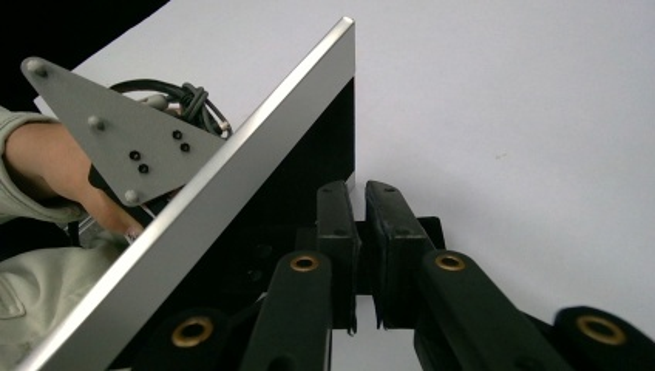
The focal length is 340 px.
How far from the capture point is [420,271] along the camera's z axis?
0.070 m

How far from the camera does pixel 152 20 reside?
56.7 cm

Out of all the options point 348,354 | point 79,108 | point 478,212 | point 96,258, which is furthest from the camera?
point 96,258

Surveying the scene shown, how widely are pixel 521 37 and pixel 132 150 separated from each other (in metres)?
0.345

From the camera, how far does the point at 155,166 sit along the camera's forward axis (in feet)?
0.525

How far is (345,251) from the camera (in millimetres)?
77

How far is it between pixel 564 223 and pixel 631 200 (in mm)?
44

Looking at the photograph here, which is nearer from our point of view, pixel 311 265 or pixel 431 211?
pixel 311 265

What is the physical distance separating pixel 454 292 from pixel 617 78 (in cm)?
31.4

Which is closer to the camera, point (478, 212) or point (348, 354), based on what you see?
point (348, 354)

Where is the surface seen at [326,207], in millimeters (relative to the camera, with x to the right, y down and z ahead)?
(0, 6, 91)

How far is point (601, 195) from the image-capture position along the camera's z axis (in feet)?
0.738

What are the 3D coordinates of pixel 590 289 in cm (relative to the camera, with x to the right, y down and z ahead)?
(15.8, 6.3, 19.9)

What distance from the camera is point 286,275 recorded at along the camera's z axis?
2.64 inches

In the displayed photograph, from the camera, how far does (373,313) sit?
0.228 metres

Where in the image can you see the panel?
(234, 176)

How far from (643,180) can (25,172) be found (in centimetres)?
43.5

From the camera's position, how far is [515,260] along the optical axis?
21.9 cm
